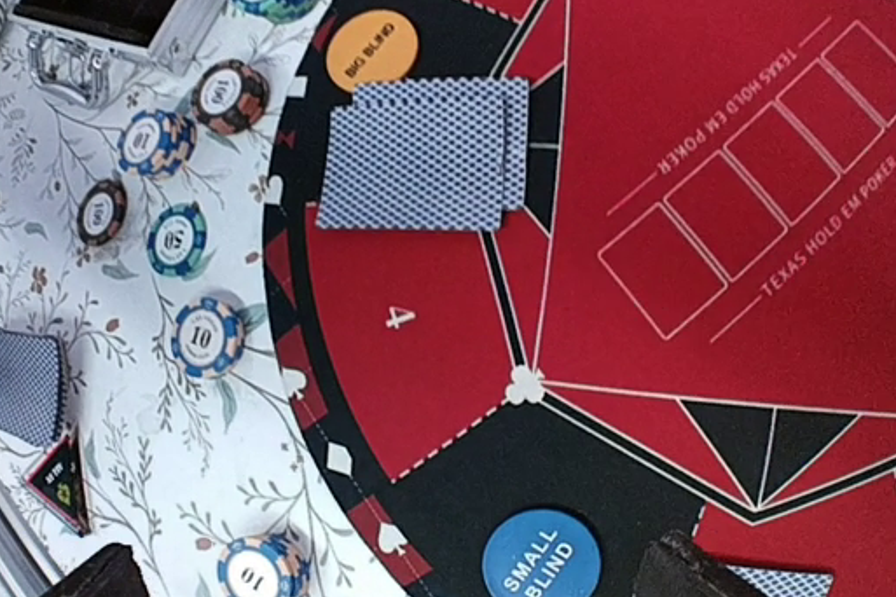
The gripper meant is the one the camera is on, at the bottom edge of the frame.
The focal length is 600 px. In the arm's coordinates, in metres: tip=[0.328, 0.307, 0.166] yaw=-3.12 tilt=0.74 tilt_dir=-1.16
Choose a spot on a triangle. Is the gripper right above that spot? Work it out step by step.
Triangle: at (804, 432)
Where the gripper would land: (512, 484)
Offset right in the image ≈ 0.122 m
Offset up in the image ≈ 0.010 m
Image right, in the arm's axes = (cos(yaw), sin(yaw)) = (cos(-3.12), sin(-3.12)) = (-1.000, -0.022)
Image up, in the arm's axes = (-sin(yaw), cos(yaw)) = (0.022, -1.000)
Move = offset right × image right + offset up × image up = 0.122 × (-1.000, -0.022) + 0.010 × (0.022, -1.000) = (-0.122, -0.013) m
New position = tip + move = (0.328, 0.307) + (-0.122, -0.013) = (0.206, 0.294) m
Length of the move = √((-0.122)² + (-0.013)²) = 0.123 m
Lined up (within 0.02 m)? 0.123 ≥ 0.02, so no
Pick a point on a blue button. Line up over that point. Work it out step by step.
Blue button: at (544, 554)
Where the gripper would land: (512, 484)
Offset right in the image ≈ 0.012 m
Offset up in the image ≈ -0.028 m
Image right, in the arm's axes = (cos(yaw), sin(yaw)) = (cos(-3.12), sin(-3.12)) = (-1.000, -0.022)
Image up, in the arm's axes = (-sin(yaw), cos(yaw)) = (0.022, -1.000)
Move = offset right × image right + offset up × image up = 0.012 × (-1.000, -0.022) + (-0.028) × (0.022, -1.000) = (-0.013, 0.028) m
New position = tip + move = (0.328, 0.307) + (-0.013, 0.028) = (0.315, 0.335) m
Length of the move = √((-0.013)² + 0.028²) = 0.031 m
Lined up to begin with (within 0.02 m)? 0.031 ≥ 0.02, so no
